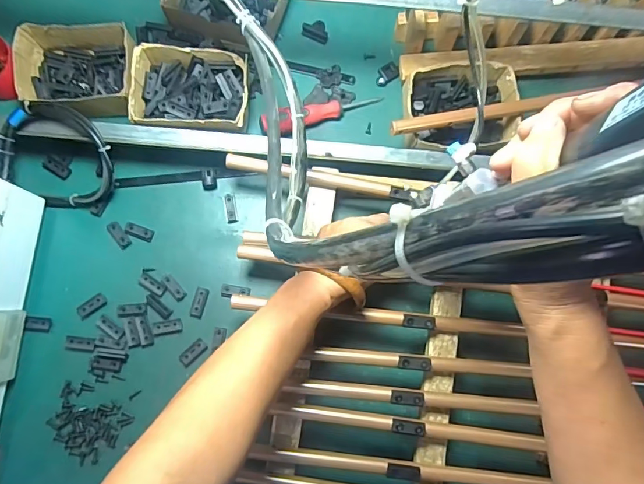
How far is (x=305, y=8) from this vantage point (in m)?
0.62

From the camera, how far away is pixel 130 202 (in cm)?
57.7

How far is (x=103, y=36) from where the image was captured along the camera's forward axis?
1.855 ft

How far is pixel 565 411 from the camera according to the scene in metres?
0.27

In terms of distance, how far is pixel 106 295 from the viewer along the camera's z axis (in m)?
0.55

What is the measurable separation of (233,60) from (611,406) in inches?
20.39

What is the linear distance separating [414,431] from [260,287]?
0.813 feet

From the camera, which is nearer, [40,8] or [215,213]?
[215,213]

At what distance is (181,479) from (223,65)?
0.47 meters

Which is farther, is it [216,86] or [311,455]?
[216,86]

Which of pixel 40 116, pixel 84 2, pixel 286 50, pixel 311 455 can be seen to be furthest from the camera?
pixel 84 2

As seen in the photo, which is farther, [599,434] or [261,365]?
[261,365]

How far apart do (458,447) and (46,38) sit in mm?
726

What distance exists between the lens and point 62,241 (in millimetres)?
566

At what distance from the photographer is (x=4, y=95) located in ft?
2.03

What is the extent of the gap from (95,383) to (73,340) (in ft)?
0.20

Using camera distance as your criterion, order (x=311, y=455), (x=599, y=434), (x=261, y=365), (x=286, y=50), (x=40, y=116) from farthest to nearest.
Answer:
1. (x=286, y=50)
2. (x=40, y=116)
3. (x=311, y=455)
4. (x=261, y=365)
5. (x=599, y=434)

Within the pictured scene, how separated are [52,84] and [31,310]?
0.944 ft

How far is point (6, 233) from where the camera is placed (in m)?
0.49

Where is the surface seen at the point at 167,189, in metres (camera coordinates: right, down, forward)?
(-0.201, -0.067, 0.580)

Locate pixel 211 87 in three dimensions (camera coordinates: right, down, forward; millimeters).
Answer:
(-138, -191, 563)

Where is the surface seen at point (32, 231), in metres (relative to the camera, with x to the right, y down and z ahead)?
(-0.355, -0.011, 0.537)

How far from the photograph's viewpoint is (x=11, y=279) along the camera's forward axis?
51.0 centimetres
